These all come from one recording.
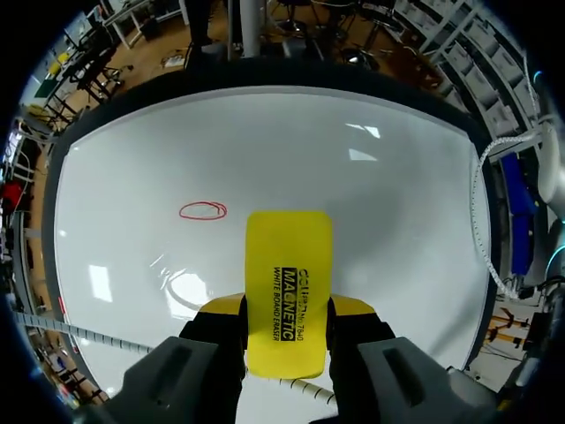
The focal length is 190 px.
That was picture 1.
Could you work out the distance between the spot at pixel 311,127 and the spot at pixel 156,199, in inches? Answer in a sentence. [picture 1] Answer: The spot at pixel 311,127 and the spot at pixel 156,199 are 7.4 in apart.
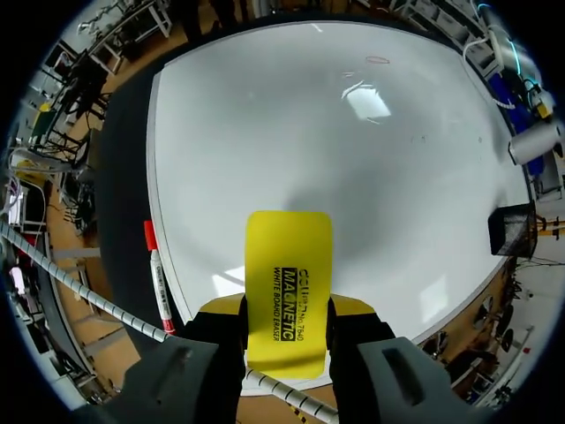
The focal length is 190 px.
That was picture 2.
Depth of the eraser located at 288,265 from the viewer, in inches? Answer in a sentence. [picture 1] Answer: The eraser located at 288,265 lies at roughly 3.6 in from the camera.
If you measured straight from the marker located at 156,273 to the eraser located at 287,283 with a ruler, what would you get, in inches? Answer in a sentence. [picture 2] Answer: The estimated distance from the eraser located at 287,283 to the marker located at 156,273 is 7.4 in.
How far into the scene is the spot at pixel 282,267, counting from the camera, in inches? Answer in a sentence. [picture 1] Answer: The range from the camera to the spot at pixel 282,267 is 3.6 in.
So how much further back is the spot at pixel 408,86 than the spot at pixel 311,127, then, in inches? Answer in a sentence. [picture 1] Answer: Depth-wise, the spot at pixel 408,86 exceeds the spot at pixel 311,127 by 1.1 in.
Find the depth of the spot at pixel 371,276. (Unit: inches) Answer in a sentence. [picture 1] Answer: The distance between the lens and the spot at pixel 371,276 is 6.9 in.
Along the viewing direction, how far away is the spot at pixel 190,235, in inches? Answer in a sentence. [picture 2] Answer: Along the camera's viewing axis, the spot at pixel 190,235 is 7.3 in out.
